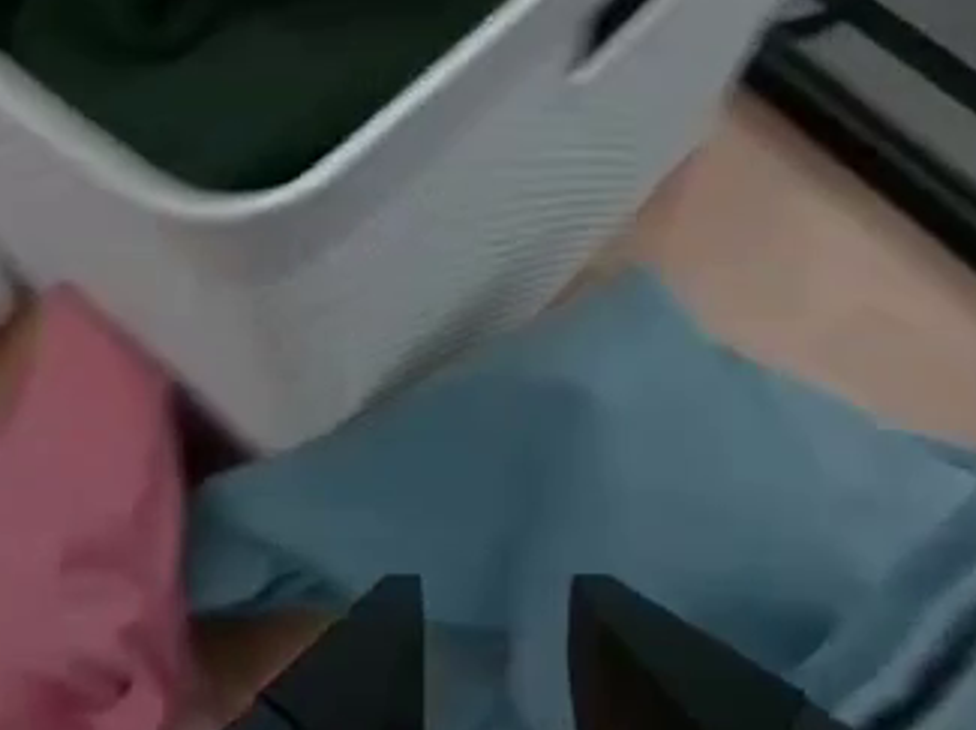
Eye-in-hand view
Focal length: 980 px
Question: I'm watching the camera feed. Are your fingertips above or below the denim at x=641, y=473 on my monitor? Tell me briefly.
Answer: In the image, the fingertips are below the denim at x=641, y=473.

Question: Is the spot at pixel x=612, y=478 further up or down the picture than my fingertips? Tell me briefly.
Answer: In the picture, the spot at pixel x=612, y=478 appears further up.

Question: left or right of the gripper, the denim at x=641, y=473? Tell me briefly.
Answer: Going by the photo, right.

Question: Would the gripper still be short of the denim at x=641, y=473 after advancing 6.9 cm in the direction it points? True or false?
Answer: true

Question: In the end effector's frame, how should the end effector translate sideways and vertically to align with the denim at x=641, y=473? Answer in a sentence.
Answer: It's 4.8 cm to the right and 3.6 cm down.

